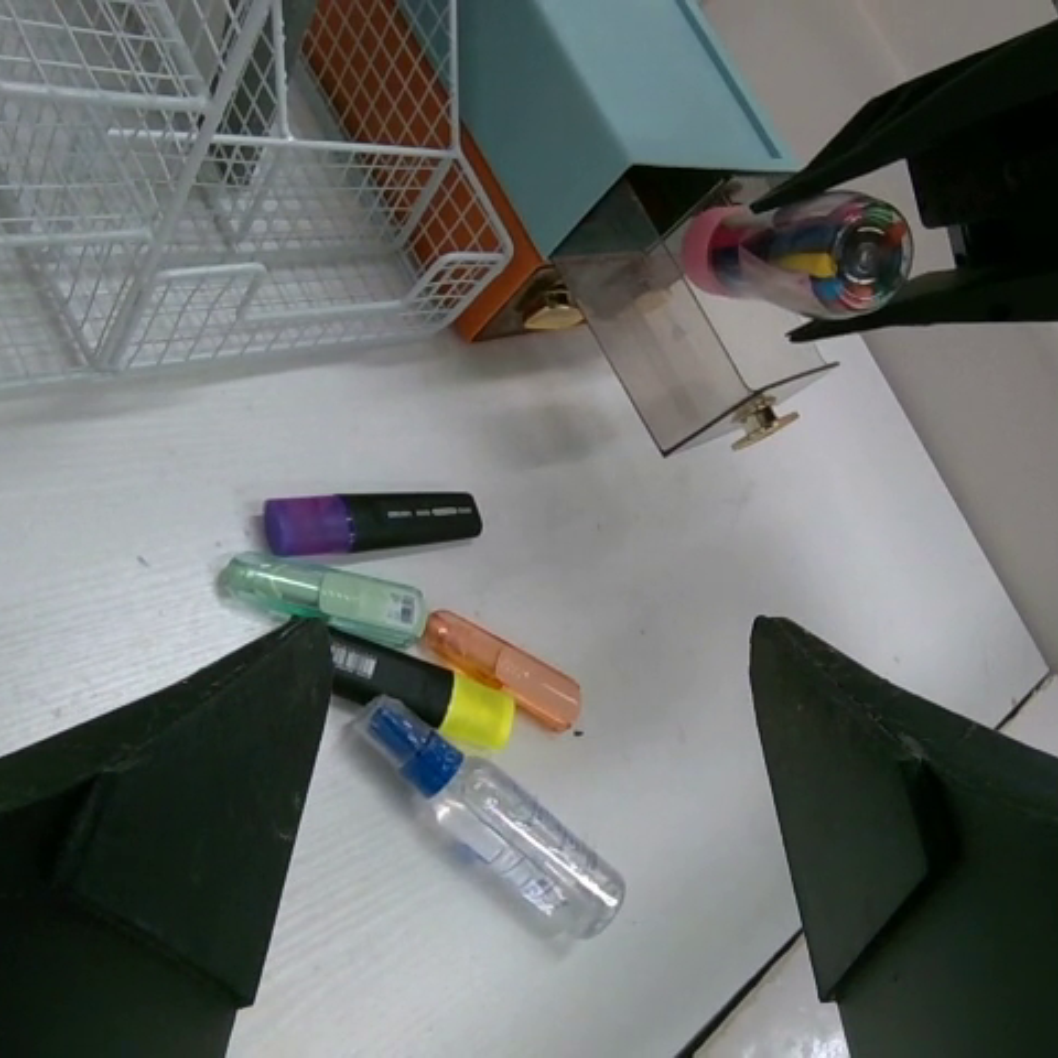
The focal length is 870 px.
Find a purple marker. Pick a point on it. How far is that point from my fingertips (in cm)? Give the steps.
Where the fingertips would meet: at (534, 635), depth ≈ 14.9 cm
Purple marker: at (373, 519), depth ≈ 37.9 cm
Ahead = object depth − fingertip depth = 37.9 − 14.9 = 23.0 cm
Right of the fingertips ≈ -8.0 cm
Down from the fingertips ≈ -2.6 cm
Distance = √(ahead² + right² + down²) = √(23.0² + (-8.0)² + (-2.6)²) = 24.5 cm
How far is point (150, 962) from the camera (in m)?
0.087
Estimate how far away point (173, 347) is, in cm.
37.5
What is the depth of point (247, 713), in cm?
11.3
